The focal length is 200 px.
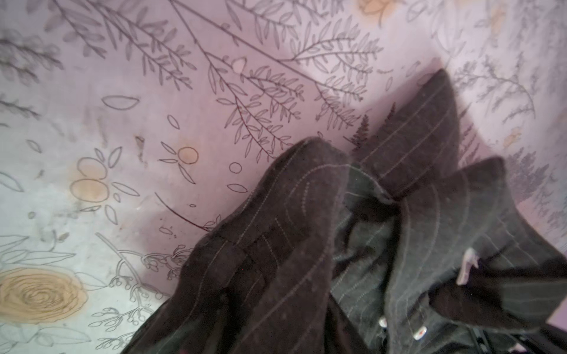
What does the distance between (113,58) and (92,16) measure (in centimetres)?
1.1

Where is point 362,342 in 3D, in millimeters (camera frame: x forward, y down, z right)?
(64, 48, 28)

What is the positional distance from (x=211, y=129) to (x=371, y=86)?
8.5cm

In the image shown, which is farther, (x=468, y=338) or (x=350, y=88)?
(x=468, y=338)

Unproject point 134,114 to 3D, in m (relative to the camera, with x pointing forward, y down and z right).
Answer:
(0.077, -0.025, -0.055)

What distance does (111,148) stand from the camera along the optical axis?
0.079 m

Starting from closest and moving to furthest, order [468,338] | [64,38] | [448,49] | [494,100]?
[64,38]
[448,49]
[494,100]
[468,338]

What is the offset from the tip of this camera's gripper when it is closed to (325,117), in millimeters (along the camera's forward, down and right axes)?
(10, -83, 27)

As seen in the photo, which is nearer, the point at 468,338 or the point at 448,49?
the point at 448,49

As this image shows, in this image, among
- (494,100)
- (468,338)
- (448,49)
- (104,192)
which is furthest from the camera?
(468,338)

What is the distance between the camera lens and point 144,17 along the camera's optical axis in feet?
0.215

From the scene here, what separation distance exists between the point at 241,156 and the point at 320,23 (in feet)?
0.210

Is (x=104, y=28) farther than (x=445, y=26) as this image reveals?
No

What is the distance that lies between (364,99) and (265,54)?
58 mm

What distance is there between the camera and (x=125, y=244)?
10.0 centimetres

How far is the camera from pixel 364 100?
10.7cm

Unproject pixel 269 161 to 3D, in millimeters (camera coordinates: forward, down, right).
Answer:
(105, -11, -4)

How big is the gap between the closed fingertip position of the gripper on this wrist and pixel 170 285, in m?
0.071

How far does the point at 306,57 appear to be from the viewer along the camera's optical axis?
8.8 cm

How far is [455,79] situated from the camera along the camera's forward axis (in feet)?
0.396

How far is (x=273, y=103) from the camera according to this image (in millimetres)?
92

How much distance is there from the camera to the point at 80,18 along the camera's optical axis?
0.061 meters

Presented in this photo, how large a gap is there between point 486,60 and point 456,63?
26 mm

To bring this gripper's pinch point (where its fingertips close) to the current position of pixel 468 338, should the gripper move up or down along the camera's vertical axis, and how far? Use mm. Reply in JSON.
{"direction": "down", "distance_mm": 81}

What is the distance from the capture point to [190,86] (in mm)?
79

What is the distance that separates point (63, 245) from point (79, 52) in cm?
7.9

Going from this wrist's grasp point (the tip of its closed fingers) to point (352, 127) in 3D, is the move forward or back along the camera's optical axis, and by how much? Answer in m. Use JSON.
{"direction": "forward", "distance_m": 0.019}
